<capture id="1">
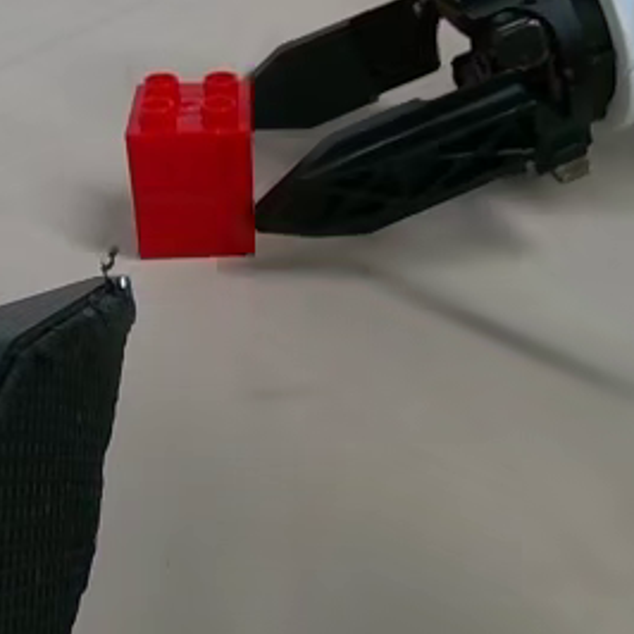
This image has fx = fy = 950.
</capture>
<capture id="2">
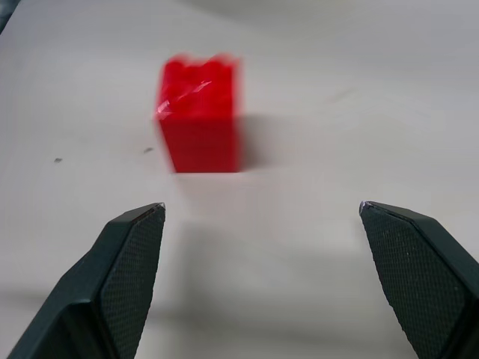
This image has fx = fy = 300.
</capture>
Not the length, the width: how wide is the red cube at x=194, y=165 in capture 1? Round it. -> 0.03 m
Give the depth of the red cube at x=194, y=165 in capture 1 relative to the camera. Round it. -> 0.24 m
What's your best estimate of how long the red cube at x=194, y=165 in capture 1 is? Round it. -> 0.05 m
